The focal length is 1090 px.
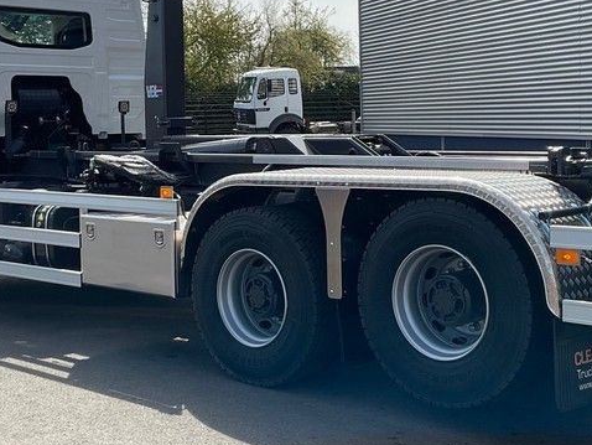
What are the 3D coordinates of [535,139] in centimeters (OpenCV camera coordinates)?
(447, -155, 2020)

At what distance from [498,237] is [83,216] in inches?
142

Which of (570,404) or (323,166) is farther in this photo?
(323,166)

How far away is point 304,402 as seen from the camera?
6.11 m

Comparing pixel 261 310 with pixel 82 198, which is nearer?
pixel 261 310

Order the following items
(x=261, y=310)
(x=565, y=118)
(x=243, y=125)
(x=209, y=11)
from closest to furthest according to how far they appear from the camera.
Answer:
1. (x=261, y=310)
2. (x=565, y=118)
3. (x=243, y=125)
4. (x=209, y=11)

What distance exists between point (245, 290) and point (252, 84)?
28155 mm

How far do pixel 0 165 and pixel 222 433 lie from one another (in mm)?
4835

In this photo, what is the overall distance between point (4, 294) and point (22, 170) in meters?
1.34

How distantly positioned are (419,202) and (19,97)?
5.23m

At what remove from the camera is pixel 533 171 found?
5.83 m

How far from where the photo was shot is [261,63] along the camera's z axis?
46648 millimetres

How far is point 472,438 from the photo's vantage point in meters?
5.40

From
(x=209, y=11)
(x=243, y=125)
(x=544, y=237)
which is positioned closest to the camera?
(x=544, y=237)

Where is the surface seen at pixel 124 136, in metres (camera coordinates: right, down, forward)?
(-1.63, -0.81, 10.34)

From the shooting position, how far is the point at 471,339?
18.2ft

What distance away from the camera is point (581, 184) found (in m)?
5.64

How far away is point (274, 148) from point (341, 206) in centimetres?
141

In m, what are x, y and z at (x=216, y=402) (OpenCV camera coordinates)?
(-0.45, 1.00, 6.14)

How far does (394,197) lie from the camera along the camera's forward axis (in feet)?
19.5

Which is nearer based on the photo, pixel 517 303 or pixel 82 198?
pixel 517 303

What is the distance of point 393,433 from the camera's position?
5.49m

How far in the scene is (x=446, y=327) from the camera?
220 inches
